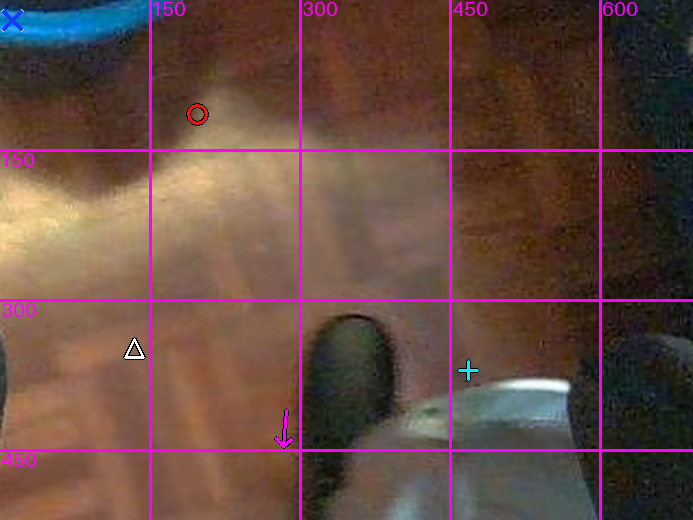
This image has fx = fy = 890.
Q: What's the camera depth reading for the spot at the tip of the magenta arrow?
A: 0.624m.
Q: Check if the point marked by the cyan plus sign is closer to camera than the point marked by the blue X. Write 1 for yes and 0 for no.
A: 0
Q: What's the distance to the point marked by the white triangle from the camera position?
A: 0.610m.
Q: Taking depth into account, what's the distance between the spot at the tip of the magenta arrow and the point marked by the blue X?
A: 0.364m.
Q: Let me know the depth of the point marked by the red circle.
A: 0.627m.
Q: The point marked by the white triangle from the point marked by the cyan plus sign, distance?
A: 0.242m.
